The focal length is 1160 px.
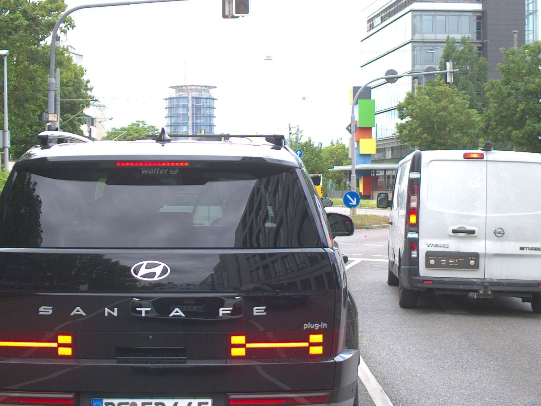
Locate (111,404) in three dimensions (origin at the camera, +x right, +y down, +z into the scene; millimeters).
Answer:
(-680, 853, 4940)

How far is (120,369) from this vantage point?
4.89m

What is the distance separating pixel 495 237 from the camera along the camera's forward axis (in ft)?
43.8

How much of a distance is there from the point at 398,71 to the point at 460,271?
3535 cm

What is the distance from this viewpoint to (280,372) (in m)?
4.89

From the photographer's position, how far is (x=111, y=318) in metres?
4.90

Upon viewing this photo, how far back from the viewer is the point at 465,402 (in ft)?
26.9

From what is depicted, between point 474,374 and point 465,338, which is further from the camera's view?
point 465,338

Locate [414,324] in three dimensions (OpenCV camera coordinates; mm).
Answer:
(1584, 1329, 12803)

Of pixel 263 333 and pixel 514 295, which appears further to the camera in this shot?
pixel 514 295

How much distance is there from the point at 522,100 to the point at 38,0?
90.0ft

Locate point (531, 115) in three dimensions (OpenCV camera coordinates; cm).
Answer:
(1525, -507, 6804)

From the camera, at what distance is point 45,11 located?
160 ft

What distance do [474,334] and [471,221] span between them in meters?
1.92

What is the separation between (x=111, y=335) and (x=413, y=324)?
8.09 m

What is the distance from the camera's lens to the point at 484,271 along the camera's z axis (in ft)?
43.9

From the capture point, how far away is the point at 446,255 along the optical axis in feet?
43.9

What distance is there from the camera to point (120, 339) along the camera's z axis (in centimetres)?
493

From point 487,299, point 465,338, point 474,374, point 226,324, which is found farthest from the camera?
point 487,299

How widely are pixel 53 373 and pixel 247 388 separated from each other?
832 mm

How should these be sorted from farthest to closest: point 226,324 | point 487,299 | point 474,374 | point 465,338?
1. point 487,299
2. point 465,338
3. point 474,374
4. point 226,324

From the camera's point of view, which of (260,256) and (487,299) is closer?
(260,256)

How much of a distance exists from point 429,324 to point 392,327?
70cm
